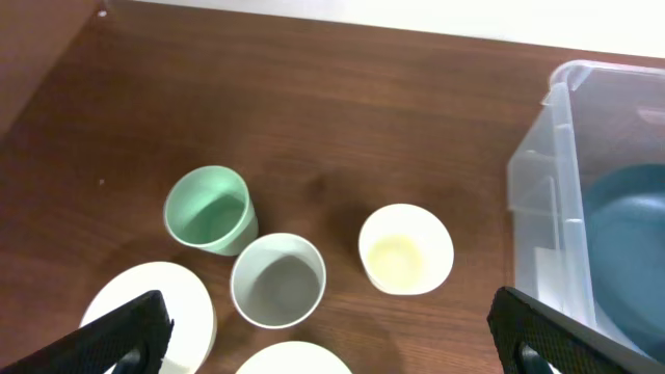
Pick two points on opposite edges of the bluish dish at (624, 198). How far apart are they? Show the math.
True size ≈ 15.9 cm
Opposite edges: (623, 168), (623, 332)
Size in pixels = 332 - 168 = 164 px
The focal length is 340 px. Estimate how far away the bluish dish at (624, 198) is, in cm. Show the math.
Depth = focal length · true size / size in pixels = 340 · 15.9 / 164 = 33.0 cm
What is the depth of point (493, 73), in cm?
47.0
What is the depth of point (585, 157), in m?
0.379
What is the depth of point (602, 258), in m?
0.349
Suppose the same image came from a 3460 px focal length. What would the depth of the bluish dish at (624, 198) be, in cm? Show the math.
Depth = focal length · true size / size in pixels = 3460 · 15.9 / 164 = 335.5 cm
